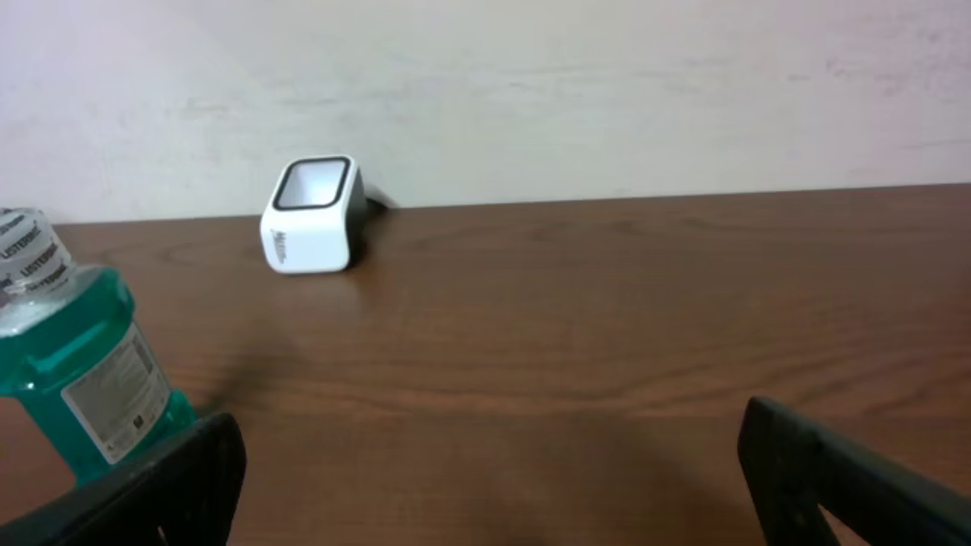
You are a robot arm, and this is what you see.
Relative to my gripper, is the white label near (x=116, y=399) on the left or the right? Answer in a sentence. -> The white label near (x=116, y=399) is positioned to the gripper's left.
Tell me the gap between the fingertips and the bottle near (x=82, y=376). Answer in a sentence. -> The bottle near (x=82, y=376) is located 24.8 cm from the end effector's fingertips.
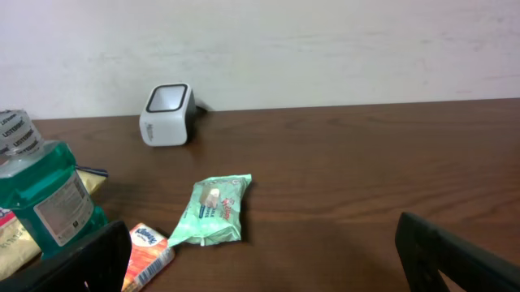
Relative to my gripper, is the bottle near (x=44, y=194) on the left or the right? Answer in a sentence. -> The bottle near (x=44, y=194) is positioned to the gripper's left.
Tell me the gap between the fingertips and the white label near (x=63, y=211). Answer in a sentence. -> The white label near (x=63, y=211) is located 25.9 cm from the end effector's fingertips.
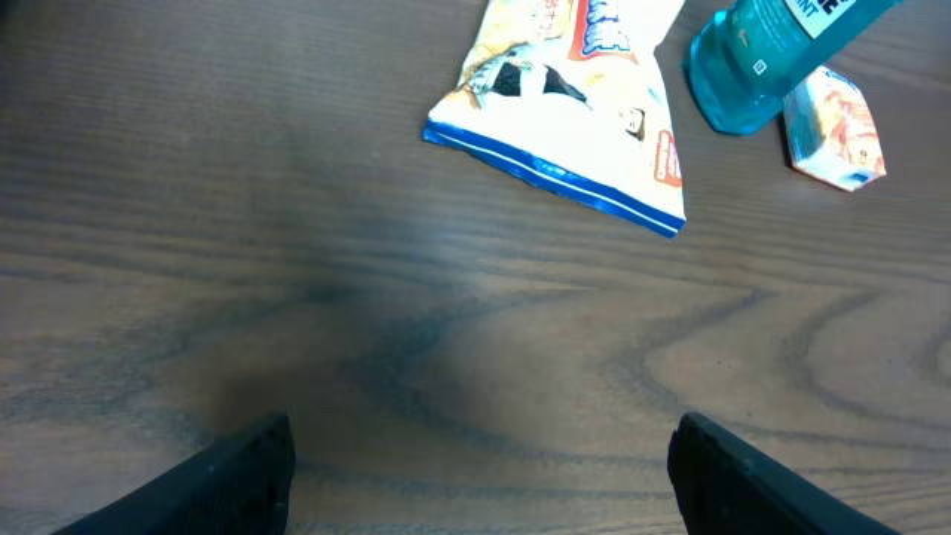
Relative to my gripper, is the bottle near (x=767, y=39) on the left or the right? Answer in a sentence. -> The bottle near (x=767, y=39) is positioned to the gripper's right.
